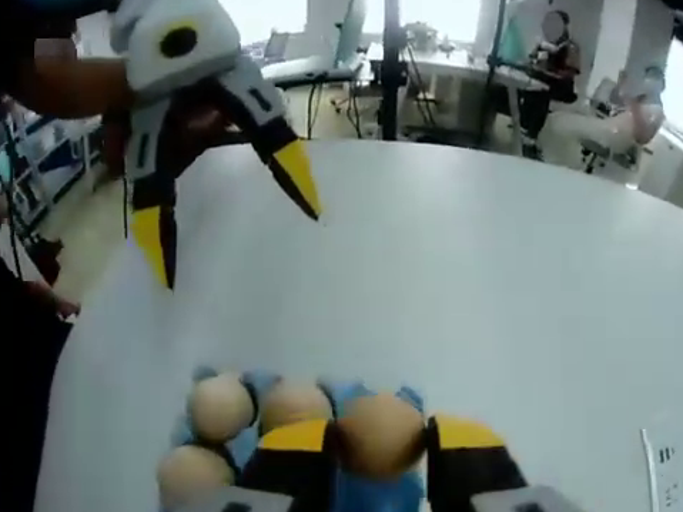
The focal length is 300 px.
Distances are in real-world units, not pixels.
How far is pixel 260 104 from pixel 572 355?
0.294 metres

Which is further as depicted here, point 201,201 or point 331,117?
point 331,117

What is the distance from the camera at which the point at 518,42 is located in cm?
102.6

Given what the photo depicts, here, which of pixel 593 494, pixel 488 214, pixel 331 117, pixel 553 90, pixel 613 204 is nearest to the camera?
pixel 593 494

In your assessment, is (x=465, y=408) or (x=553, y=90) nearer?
(x=465, y=408)

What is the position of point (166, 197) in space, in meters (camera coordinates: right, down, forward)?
(-0.107, -0.037, 0.157)

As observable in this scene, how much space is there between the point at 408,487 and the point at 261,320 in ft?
0.520

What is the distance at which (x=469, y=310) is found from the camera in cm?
22.0

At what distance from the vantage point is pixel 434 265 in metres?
0.257

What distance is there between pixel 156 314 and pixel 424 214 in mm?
287

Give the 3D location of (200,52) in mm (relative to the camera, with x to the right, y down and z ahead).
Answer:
(-90, -124, 137)

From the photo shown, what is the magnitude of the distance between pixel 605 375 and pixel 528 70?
1652 mm

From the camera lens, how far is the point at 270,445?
0.246 ft

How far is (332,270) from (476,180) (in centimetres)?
25.2

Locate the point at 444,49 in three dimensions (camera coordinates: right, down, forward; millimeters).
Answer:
(853, -1928, 2156)

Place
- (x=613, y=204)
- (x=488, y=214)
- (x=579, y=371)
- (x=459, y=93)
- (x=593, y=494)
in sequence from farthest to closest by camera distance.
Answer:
(x=459, y=93) > (x=613, y=204) > (x=488, y=214) > (x=579, y=371) > (x=593, y=494)

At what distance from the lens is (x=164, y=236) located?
5.93 inches

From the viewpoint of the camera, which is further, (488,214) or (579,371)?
(488,214)

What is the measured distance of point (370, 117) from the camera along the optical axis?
87.08 inches

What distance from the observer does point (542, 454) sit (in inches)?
5.07

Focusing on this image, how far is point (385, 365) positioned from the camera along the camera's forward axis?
7.52 inches

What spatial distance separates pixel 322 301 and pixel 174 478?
167mm

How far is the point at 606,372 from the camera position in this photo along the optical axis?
159 millimetres
